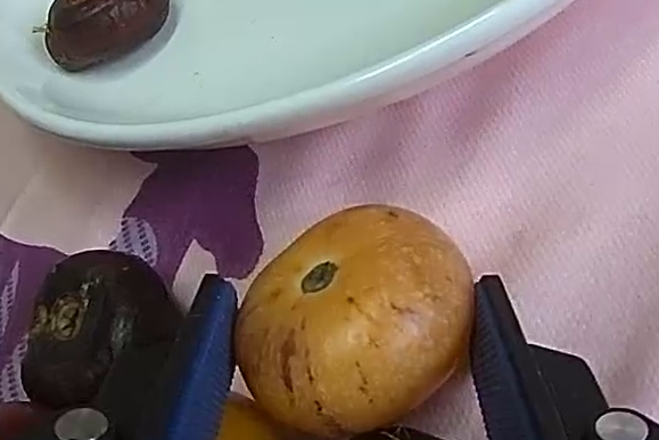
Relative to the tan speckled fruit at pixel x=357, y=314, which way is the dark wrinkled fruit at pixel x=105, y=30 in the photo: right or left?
left
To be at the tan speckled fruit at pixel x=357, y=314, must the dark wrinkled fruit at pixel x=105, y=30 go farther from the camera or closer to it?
closer
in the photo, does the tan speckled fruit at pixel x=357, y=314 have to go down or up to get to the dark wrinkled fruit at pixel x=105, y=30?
up
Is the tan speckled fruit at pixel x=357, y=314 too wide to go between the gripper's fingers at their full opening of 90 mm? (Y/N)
N
